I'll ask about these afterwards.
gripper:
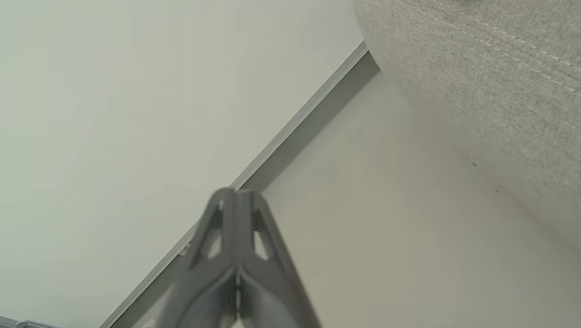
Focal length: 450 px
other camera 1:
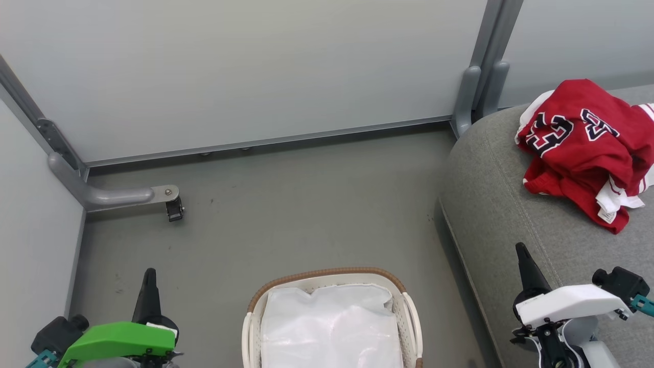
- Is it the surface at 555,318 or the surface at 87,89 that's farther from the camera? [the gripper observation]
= surface at 87,89
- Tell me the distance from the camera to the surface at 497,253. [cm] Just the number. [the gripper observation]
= 55.3
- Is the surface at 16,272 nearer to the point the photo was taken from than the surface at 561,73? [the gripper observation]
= No.
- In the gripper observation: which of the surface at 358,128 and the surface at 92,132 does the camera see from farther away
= surface at 358,128
